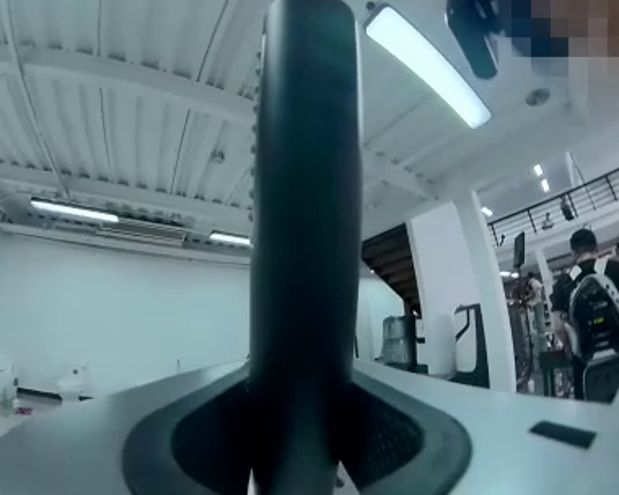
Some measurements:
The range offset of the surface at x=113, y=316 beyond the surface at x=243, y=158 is 0.8 m.
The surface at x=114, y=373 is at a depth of 2.9 m.
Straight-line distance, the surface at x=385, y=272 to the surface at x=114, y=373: 5.0 m.
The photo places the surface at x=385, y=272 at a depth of 4.7 m.
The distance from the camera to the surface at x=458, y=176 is 2.6 m.
